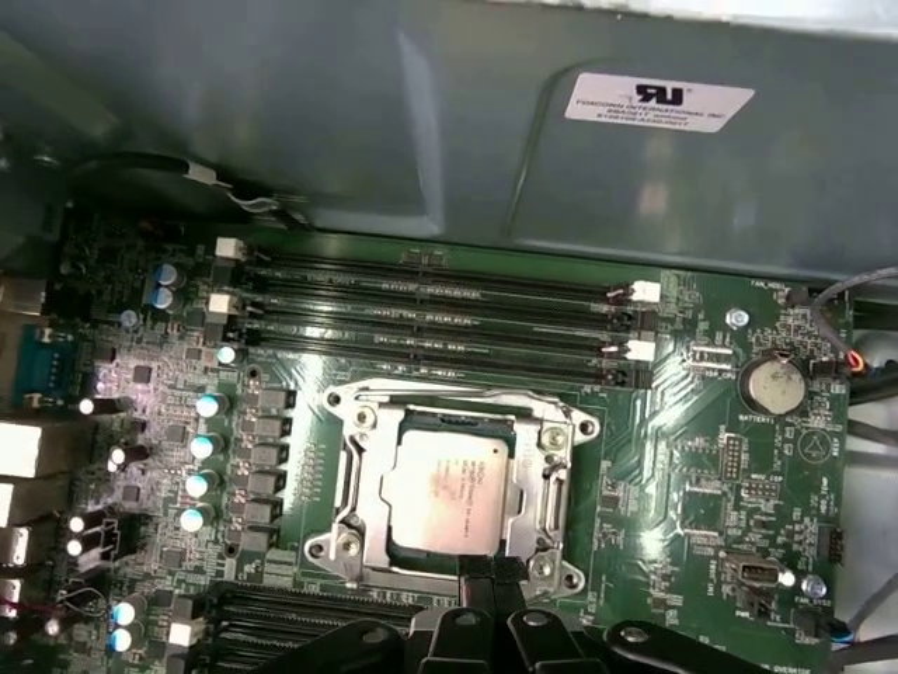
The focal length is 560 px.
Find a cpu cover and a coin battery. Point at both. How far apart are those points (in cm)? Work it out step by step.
Cpu cover: pixel (545, 487), depth ~ 19.8 cm
Coin battery: pixel (771, 382), depth ~ 19.9 cm
Gap across the image ~ 9.0 cm
Depth gap = 19.9 - 19.8 = 0.1 cm
Total distance = sqrt(gap across the image**2 + depth gap**2) = sqrt(9.0**2 + 0.1**2) = 9.0 cm
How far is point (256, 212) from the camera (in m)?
0.202
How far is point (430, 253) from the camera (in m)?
0.210
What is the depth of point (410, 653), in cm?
9.8
